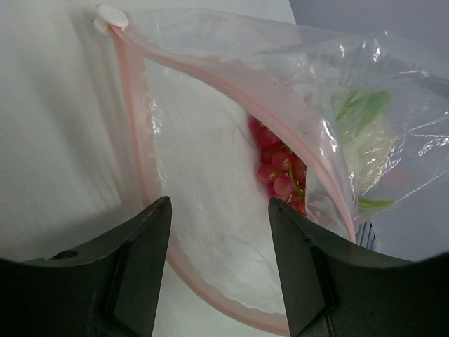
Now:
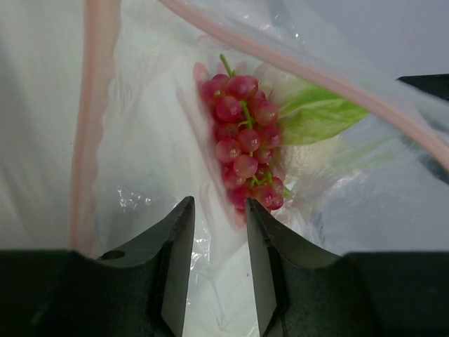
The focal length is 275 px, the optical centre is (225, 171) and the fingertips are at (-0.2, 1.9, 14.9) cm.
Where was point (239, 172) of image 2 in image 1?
[278, 192]
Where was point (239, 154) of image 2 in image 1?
[276, 176]
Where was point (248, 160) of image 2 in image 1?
[285, 181]
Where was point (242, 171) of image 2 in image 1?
[280, 190]
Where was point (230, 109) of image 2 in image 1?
[270, 138]
